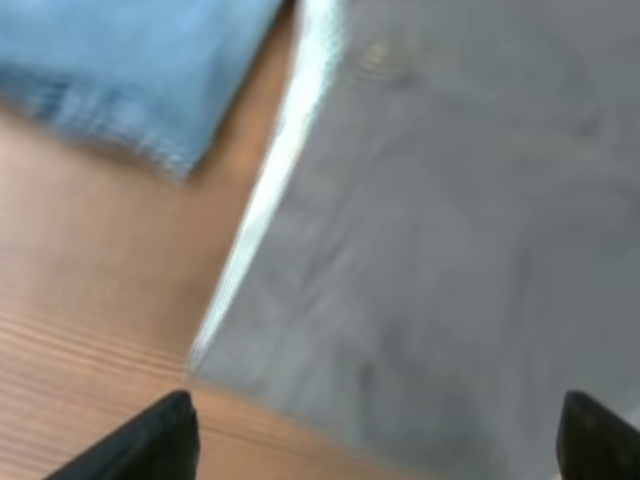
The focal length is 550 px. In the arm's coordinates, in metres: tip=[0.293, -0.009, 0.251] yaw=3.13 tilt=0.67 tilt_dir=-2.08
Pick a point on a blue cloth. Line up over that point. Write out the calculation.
Blue cloth: pixel (96, 19)
Going straight down, the gripper lands at: (230, 325)
Gap right in the image ≈ -0.079 m
Gap up in the image ≈ 0.159 m
Image right, in the arm's axes = (cos(yaw), sin(yaw)) = (cos(3.13), sin(3.13)) = (-1.000, 0.012)
Image up, in the arm's axes = (-sin(yaw), cos(yaw)) = (-0.012, -1.000)
Move = gap right × image right + gap up × image up = -0.079 × (-1.000, 0.012) + 0.159 × (-0.012, -1.000) = (0.077, -0.160) m
Target = tip + move = (0.293, -0.009) + (0.077, -0.160) = (0.370, -0.169) m
Distance to move = √(0.077² + (-0.160)²) = 0.178 m
Lined up to begin with (within 0.02 m)? 0.178 ≥ 0.02, so no
